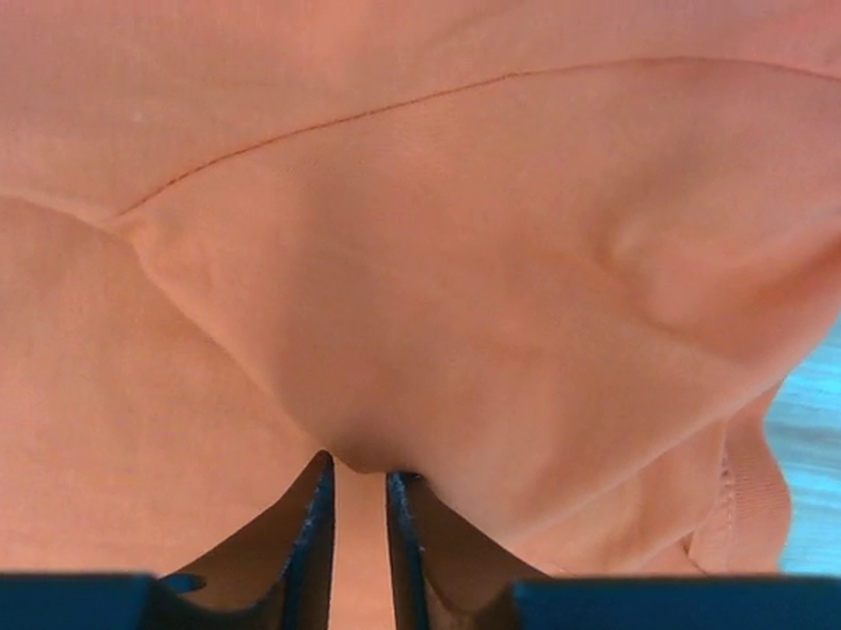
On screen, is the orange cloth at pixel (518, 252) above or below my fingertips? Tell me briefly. The orange cloth at pixel (518, 252) appears above the fingertips in the image.
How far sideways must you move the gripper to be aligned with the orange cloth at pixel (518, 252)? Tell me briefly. Approximately 3.7 cm right.
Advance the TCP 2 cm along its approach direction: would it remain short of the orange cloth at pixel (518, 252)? yes
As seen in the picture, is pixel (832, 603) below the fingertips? Yes.
